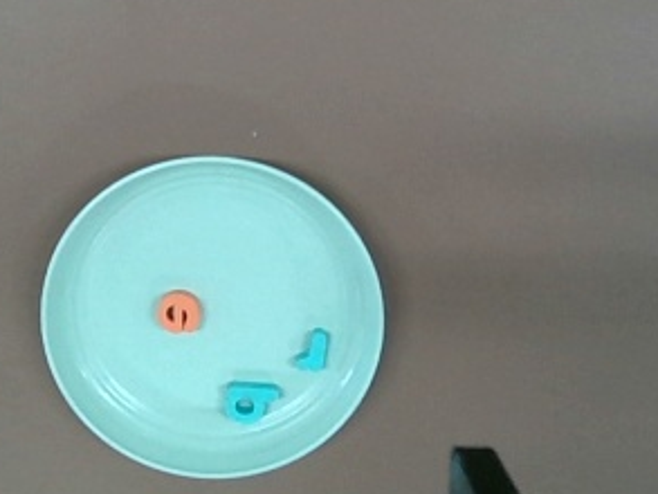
what's the real distance the green plate at pixel (124, 277) to point (59, 218) Answer: roughly 5.2 centimeters
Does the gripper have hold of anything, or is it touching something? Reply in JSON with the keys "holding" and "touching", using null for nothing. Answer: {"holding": null, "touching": null}
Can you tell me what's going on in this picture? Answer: A round light teal plate with a few small colourful pieces on it, one orange and two blue-teal, sits on a plain brownish-grey surface, with a dark object poking in at the bottom edge.
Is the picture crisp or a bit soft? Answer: A bit soft and grainy
Range to point (333, 241)? Answer: roughly 51.3 centimeters
Please give distance of point (333, 241) from point (414, 407). Answer: roughly 12.2 centimeters
What distance separates point (607, 470) from the camera? Answer: roughly 57.7 centimeters
